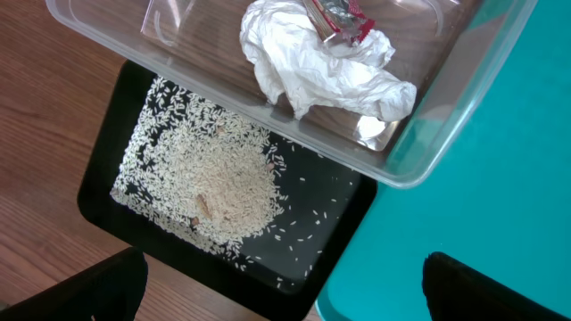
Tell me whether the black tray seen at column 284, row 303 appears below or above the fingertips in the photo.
Below.
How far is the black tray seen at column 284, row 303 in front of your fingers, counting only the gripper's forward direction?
About 14.8cm.
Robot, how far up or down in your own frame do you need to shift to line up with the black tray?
Down by 21.1cm.
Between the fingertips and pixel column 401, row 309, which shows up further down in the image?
Pixel column 401, row 309.
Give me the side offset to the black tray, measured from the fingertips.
Left by 0.3cm.
